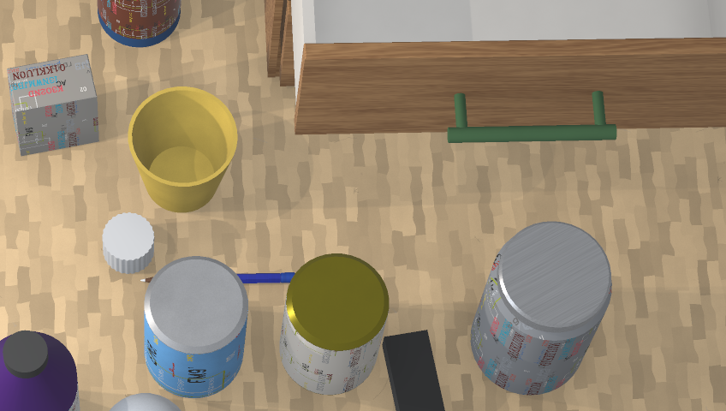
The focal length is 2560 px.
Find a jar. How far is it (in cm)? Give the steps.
Pixel: (541, 307)
Opposite edges: (485, 285), (595, 330)
Span in the image = sqrt((595 - 485)^2 + (330 - 285)^2) = 119 px
Actual span: about 8.5 cm
Distance = focal length * actual span / span in the image = 2560 * 8.5 / 119 = 182.9 cm
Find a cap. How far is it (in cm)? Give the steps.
Pixel: (127, 242)
Opposite edges: (127, 212), (127, 273)
Span in the image = 273 - 212 = 61 px
Actual span: about 4.6 cm
Distance = focal length * actual span / span in the image = 2560 * 4.6 / 61 = 193.0 cm
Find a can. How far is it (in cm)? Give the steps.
Pixel: (194, 326)
Opposite edges: (144, 327), (246, 327)
Span in the image = 246 - 144 = 102 px
Actual span: about 7.2 cm
Distance = focal length * actual span / span in the image = 2560 * 7.2 / 102 = 180.7 cm
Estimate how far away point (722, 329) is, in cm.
195.8
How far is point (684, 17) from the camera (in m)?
1.893
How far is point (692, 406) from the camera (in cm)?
193.2
